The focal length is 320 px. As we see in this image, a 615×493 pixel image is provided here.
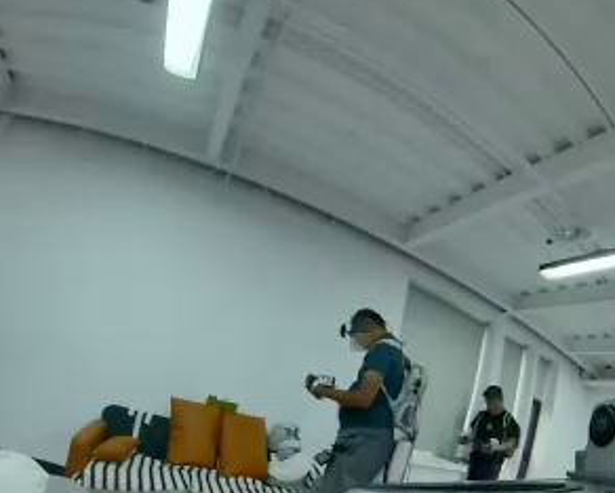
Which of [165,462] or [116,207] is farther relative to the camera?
[116,207]

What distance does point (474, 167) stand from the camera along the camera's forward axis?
233.6 centimetres

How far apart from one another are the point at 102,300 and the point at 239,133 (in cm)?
164.4

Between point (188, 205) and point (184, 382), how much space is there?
4.657 feet

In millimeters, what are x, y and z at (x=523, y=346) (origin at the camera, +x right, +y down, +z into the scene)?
(3195, 1223, 4138)

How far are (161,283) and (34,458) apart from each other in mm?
1643

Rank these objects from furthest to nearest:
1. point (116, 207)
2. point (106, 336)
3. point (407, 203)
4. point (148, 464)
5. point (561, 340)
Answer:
1. point (561, 340)
2. point (407, 203)
3. point (116, 207)
4. point (106, 336)
5. point (148, 464)

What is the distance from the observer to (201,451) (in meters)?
1.690

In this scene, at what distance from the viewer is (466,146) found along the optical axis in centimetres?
220.0

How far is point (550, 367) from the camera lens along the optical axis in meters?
4.302

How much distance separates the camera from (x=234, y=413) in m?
2.041

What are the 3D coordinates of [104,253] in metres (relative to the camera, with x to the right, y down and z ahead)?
(-1.505, -0.030, 2.169)

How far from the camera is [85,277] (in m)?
2.051

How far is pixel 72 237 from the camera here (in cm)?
211.2

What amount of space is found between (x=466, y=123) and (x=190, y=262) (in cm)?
213.3

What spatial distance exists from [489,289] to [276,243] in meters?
2.503

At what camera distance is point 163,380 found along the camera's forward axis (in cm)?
200.8

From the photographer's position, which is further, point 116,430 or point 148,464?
point 116,430

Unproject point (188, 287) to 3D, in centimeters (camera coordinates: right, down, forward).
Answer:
(-90.3, 28.0, 233.8)

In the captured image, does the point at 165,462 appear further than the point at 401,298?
No

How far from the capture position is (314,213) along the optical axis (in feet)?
9.924

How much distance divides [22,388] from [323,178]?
2910mm

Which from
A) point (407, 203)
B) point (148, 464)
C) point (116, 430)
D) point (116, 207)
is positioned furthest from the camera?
point (407, 203)
